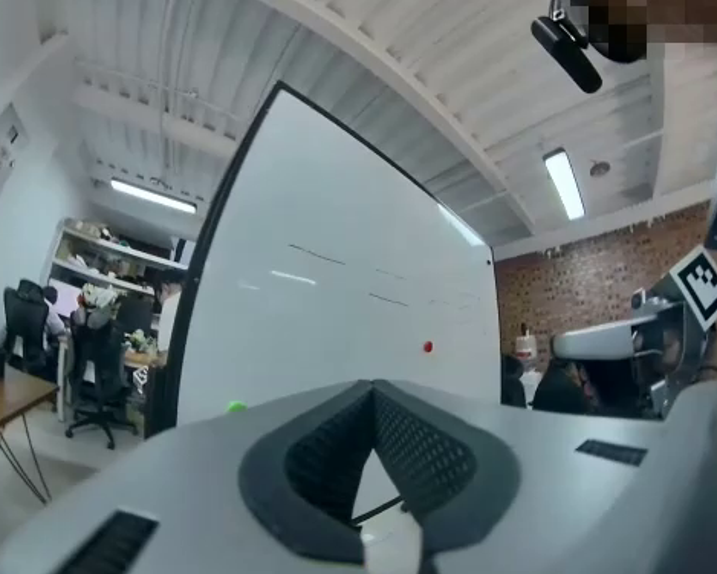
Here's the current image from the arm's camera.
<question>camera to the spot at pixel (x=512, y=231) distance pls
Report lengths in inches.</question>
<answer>The spot at pixel (x=512, y=231) sits about 130.0in away.</answer>
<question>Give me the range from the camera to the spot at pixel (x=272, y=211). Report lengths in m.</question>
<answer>0.421m from the camera.</answer>
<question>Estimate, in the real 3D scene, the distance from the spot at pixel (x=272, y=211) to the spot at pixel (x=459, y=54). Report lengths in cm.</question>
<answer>I'd say 195.6cm.</answer>
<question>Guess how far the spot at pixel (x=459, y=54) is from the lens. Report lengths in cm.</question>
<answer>Estimated at 112.8cm.</answer>
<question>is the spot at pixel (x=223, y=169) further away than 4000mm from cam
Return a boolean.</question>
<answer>false</answer>
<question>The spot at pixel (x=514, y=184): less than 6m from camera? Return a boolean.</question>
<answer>true</answer>
